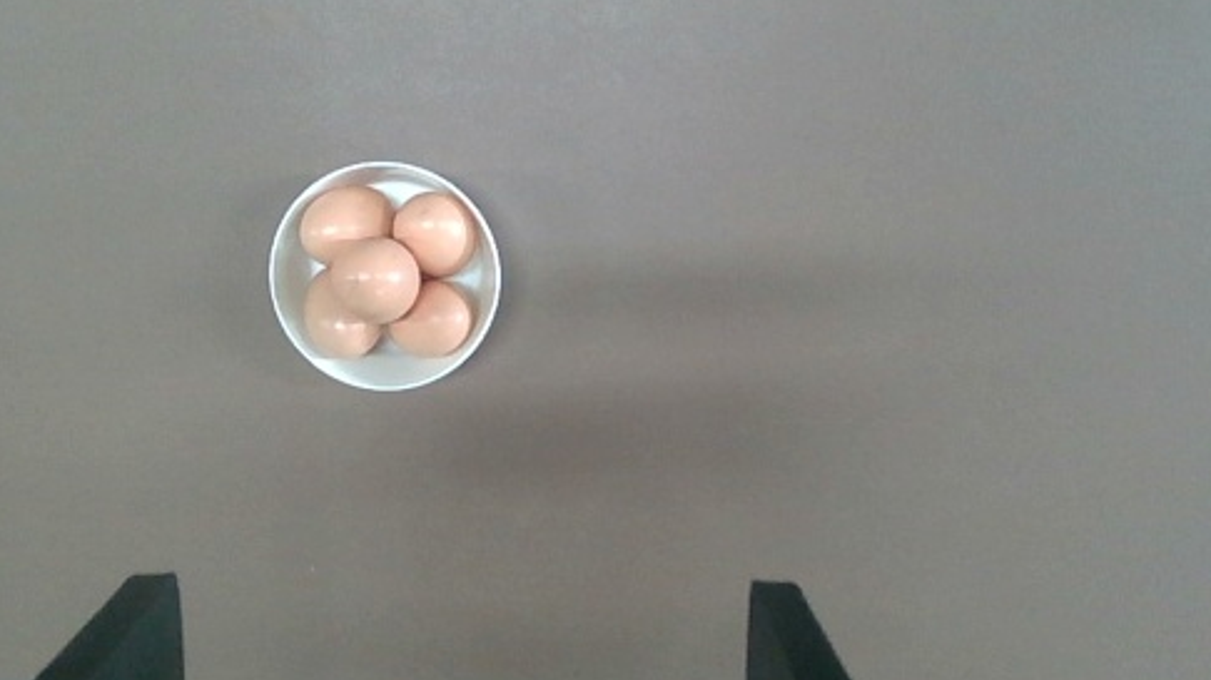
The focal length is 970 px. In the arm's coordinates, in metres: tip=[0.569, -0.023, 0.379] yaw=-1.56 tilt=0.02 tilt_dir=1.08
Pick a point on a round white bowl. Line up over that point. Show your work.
Round white bowl: pixel (387, 275)
Spot straight below the gripper: (524, 286)
Offset right in the picture ≈ -0.064 m
Offset up in the picture ≈ 0.017 m
Picture right, in the arm's axes = (cos(yaw), sin(yaw)) = (cos(-1.56), sin(-1.56)) = (0.011, -1.000)
Picture up, in the arm's axes = (-sin(yaw), cos(yaw)) = (1.000, 0.011)
Move = offset right · picture right + offset up · picture up = -0.064 · (0.011, -1.000) + 0.017 · (1.000, 0.011) = (0.016, 0.064) m
New position = tip + move = (0.569, -0.023) + (0.016, 0.064) = (0.585, 0.041) m
Length of the move = √(0.016² + 0.064²) = 0.066 m
Lined up already (within 0.02 m)? 0.066 ≥ 0.02, so no
